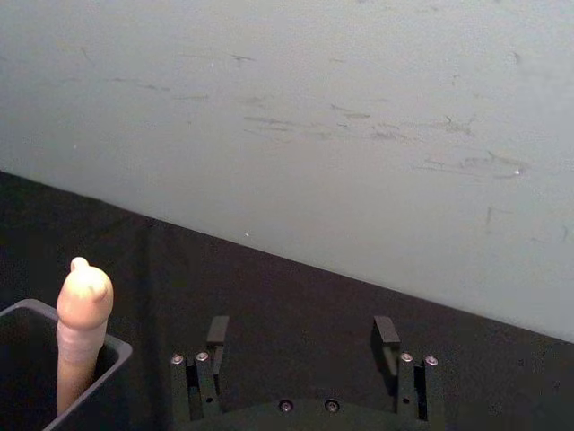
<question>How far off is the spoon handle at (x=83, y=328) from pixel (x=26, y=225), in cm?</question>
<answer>42.2</answer>
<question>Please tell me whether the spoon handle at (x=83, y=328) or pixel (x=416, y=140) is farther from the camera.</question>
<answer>pixel (x=416, y=140)</answer>
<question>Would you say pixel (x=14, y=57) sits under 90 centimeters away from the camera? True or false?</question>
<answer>true</answer>
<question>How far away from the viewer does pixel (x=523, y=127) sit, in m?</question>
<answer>0.295</answer>
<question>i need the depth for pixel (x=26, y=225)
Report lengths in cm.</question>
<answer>44.6</answer>
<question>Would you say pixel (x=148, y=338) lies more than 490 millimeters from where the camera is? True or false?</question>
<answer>false</answer>
